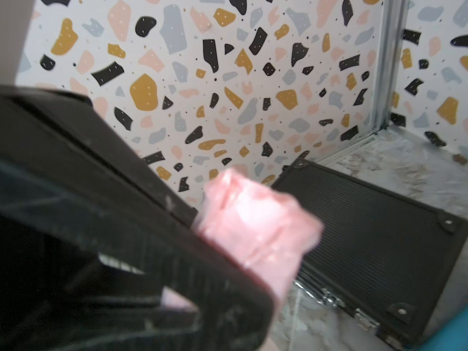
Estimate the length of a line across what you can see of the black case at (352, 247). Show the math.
Actual size ≈ 21.3 cm
Endpoints: (327, 304), (380, 188)
Size in the image = √((380 - 327)² + (304 - 188)²) = 128 px
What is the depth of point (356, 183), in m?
0.448
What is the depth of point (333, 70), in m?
0.544
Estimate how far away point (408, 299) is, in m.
0.303
